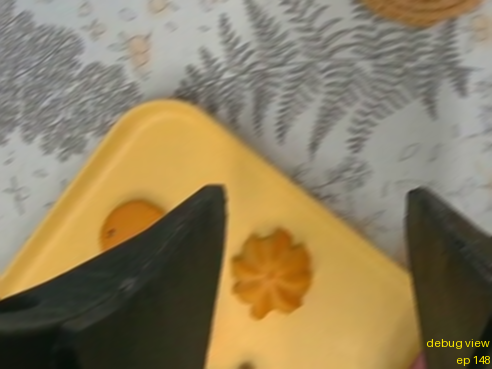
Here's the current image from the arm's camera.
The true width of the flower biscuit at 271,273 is 0.041 m.
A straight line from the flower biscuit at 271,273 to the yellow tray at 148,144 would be 0.094 m long.
